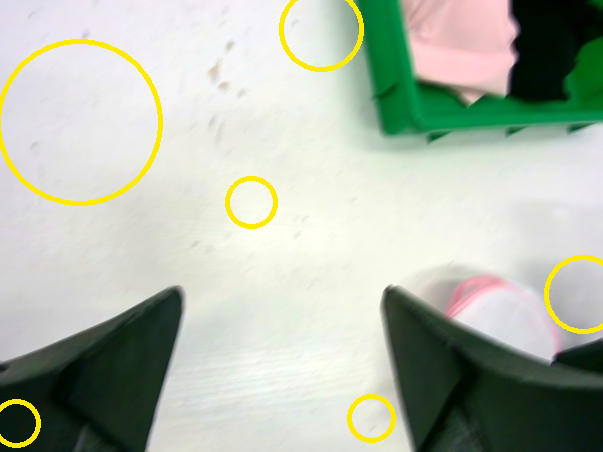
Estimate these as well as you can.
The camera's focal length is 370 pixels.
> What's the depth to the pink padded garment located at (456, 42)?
It's about 37.4 centimeters away.
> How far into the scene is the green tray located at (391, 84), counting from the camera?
Approximately 32.8 centimeters.
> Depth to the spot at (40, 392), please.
Roughly 6.5 centimeters from the viewpoint.
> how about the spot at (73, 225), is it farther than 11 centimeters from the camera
Yes
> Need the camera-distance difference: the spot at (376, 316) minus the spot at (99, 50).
Around 7.1 centimeters, I think.
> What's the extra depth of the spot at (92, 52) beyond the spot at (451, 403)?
Around 18.3 centimeters deeper.
